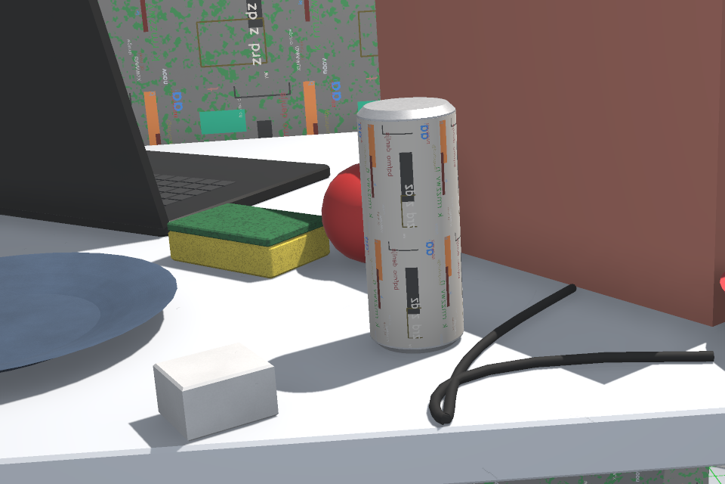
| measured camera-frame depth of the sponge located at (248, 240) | 73.2 centimeters |
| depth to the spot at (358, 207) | 71.3 centimeters |
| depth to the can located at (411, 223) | 56.0 centimeters |
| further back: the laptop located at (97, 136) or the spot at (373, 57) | the spot at (373, 57) |
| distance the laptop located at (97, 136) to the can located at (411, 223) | 36.9 centimeters |
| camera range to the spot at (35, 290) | 72.0 centimeters |
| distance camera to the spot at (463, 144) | 73.7 centimeters |
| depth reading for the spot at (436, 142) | 55.2 centimeters |
